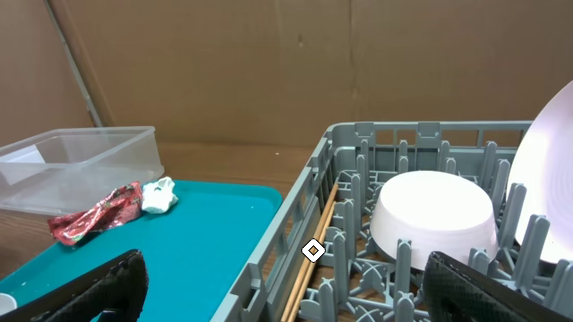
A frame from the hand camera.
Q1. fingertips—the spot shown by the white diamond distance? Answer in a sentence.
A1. The distance separating the spot shown by the white diamond from the fingertips is 9.3 inches.

